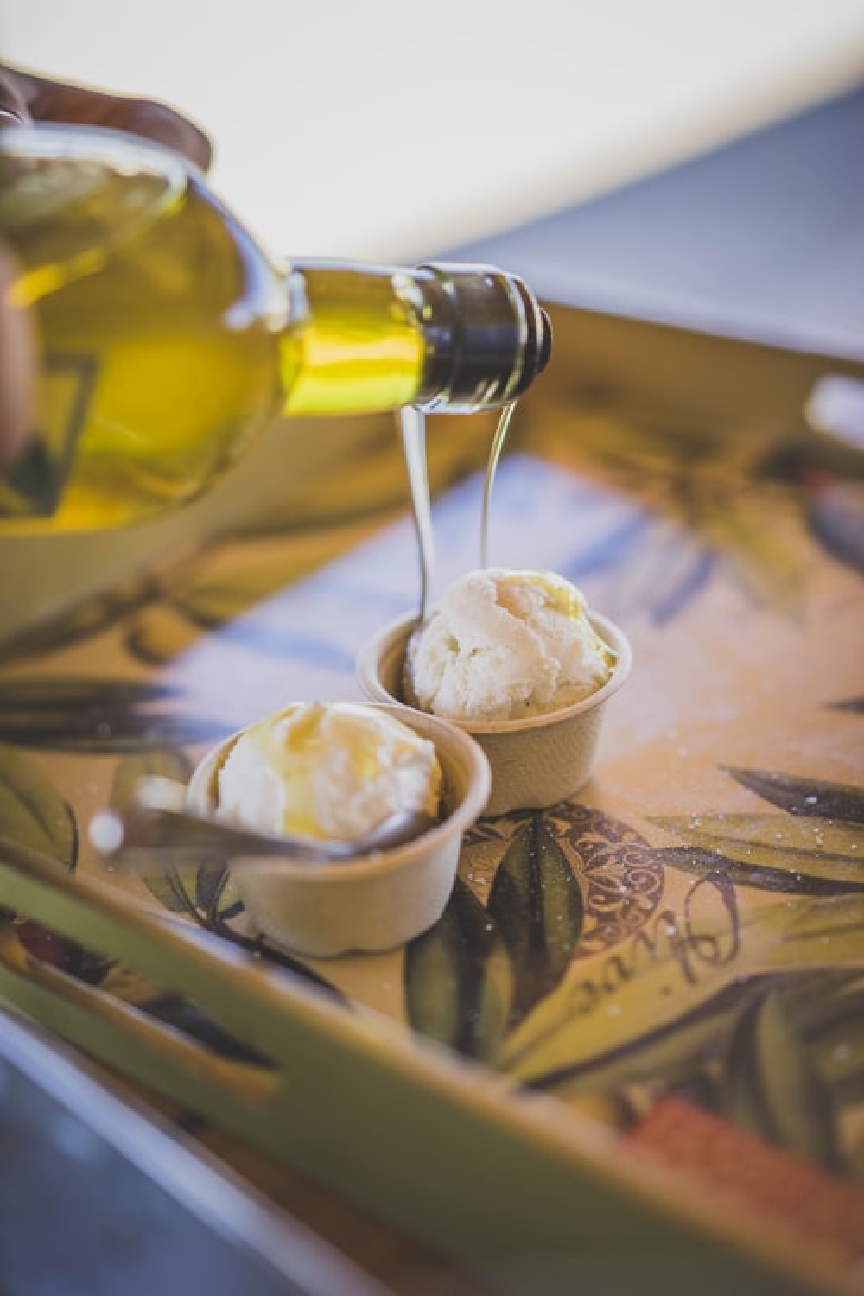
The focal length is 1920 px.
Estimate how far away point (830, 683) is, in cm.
53.5
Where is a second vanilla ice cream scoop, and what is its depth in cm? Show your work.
Position in the image: (507, 648)
Edge pixels: (406, 666), (597, 633)
Apparent span = sqrt((597 - 406)**2 + (666 - 633)**2) = 194 px
True span ~ 4.7 cm
Distance = focal length * true span / apparent span = 1920 * 4.7 / 194 = 46.5 cm
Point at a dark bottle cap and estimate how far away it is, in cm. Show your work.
Position in the image: (479, 337)
Edge pixels: (477, 266), (482, 408)
Apparent span = sqrt((482 - 477)**2 + (408 - 266)**2) = 142 px
True span ~ 3.1 cm
Distance = focal length * true span / apparent span = 1920 * 3.1 / 142 = 41.9 cm
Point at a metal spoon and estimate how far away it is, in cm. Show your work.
Position in the image: (228, 840)
Edge pixels: (90, 837), (425, 830)
Apparent span = sqrt((425 - 90)**2 + (837 - 830)**2) = 335 px
True span ~ 7.0 cm
Distance = focal length * true span / apparent span = 1920 * 7.0 / 335 = 40.1 cm
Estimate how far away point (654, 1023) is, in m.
0.411
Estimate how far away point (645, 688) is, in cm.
53.6
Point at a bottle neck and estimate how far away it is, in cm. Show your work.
Position in the image: (410, 337)
Edge pixels: (285, 337), (548, 337)
Apparent span = 548 - 285 = 263 px
True span ~ 5.6 cm
Distance = focal length * true span / apparent span = 1920 * 5.6 / 263 = 40.9 cm
